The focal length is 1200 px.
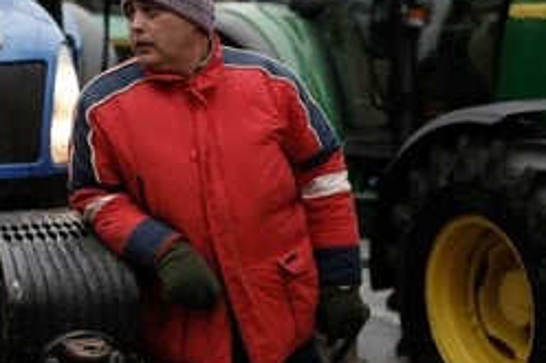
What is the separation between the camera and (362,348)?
646cm

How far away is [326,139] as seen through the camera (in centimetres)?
300

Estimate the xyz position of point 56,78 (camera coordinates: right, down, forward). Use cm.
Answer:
(-69, -33, 376)

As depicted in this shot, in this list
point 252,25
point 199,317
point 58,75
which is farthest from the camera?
point 252,25

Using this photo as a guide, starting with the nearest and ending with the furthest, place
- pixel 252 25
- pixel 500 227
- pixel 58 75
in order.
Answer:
pixel 58 75 → pixel 500 227 → pixel 252 25

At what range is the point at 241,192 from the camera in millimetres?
2813

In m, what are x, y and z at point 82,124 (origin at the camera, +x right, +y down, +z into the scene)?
(-0.47, -0.14, 2.96)

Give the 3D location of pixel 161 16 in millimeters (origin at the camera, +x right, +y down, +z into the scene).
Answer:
(-264, -393, 2833)

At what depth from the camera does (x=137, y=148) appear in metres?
2.83

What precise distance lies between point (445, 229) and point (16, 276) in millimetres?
2412

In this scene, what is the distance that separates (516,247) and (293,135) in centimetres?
175

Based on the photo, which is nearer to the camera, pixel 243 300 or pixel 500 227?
pixel 243 300

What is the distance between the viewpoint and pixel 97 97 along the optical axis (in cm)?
292

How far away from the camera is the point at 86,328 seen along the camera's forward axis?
2.78 metres

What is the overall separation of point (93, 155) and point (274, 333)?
614mm

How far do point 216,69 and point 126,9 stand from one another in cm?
28

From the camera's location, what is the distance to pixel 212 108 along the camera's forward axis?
112 inches

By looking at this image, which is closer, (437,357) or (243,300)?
(243,300)

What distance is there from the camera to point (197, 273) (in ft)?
8.81

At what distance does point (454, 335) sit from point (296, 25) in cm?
230

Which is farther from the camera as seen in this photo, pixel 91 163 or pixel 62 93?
pixel 62 93

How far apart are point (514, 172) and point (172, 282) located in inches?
82.7

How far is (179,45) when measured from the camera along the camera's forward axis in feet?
9.30
